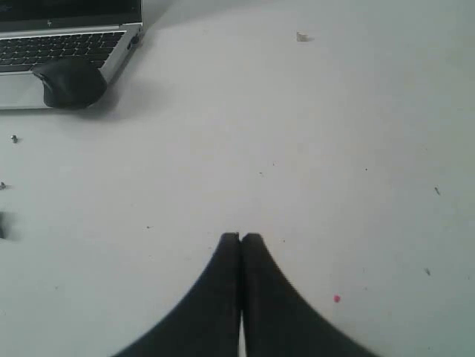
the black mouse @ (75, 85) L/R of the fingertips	Left.
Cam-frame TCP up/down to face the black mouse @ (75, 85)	Up.
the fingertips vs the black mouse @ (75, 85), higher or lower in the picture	Lower.
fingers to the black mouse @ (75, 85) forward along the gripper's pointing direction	290 millimetres.
